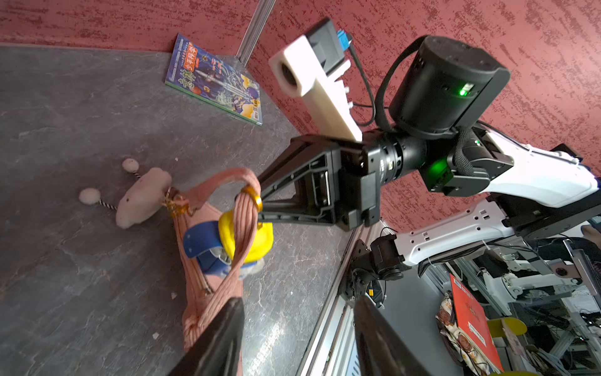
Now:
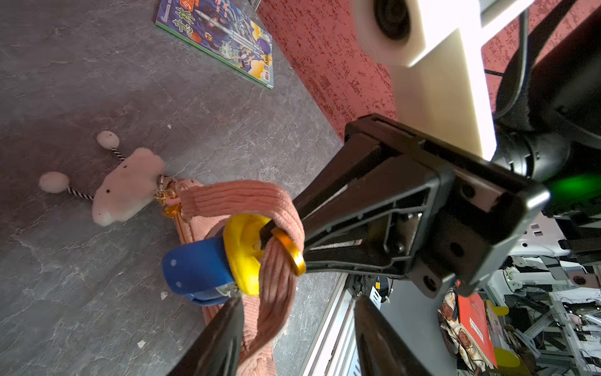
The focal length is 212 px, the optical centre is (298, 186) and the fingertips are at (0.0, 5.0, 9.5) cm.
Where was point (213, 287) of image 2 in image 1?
[209, 248]
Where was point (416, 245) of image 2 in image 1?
[332, 196]
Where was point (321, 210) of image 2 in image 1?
[271, 178]
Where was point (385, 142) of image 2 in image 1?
[306, 141]
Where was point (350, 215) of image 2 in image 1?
[286, 175]
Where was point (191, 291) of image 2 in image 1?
[197, 253]
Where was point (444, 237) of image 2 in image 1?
[346, 187]
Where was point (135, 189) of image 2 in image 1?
[148, 197]
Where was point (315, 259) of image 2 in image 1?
[272, 211]
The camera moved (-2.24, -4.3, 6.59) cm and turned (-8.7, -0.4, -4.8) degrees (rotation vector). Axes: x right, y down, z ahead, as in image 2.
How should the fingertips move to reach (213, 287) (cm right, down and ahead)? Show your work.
Match in image 1: (209, 248)
Lens distortion: small
Without the rotation = (209, 248) rotated by (8.7, 0.4, 4.8) degrees = (210, 207)
Parallax in y = 207 - 287 = -80 px
Pixels from centre = 207 - 186 = 21 px
Depth = (focal length * move down - pixels from centre * move ahead) / parallax = (212 * (-4.3) - 21 * 6.59) / (-80) = (-911.6 - 138.39) / (-80) = -1049.99 / (-80) = 13.1 cm
Right of the camera ≈ -5.2 cm
Down from the camera ≈ 5.8 cm
Offset = (right, down, depth) - fingertips = (-5.2, 5.8, 13.1) - (0.0, 5.0, 9.5) = (-5.2, 0.8, 3.6) cm
Between the fingers? no
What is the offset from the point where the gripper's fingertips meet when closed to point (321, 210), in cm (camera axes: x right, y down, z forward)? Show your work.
Match in image 1: (271, 178)
Lens distortion: small
Without the rotation = (271, 178) rotated by (8.7, 0.4, 4.8) degrees = (274, 143)
Parallax in y = 143 - 210 = -67 px
Pixels from centre = 143 - 186 = -43 px
Depth = (focal length * move down - pixels from centre * move ahead) / parallax = (212 * (-4.3) - (-43) * 6.59) / (-67) = (-911.6 - (-283.37)) / (-67) = -628.23 / (-67) = 9.4 cm
Right of the camera = (x - centre x) * depth / focal length = (321 - 298) * 9.4 / 212 = 1.0 cm
Down from the camera = (y - centre y) * depth / focal length = (210 - 186) * 9.4 / 212 = 1.1 cm
Offset = (right, down, depth) - fingertips = (1.0, 1.1, 9.4) - (0.0, 5.0, 9.5) = (1.0, -3.9, -0.1) cm
Between the fingers? no
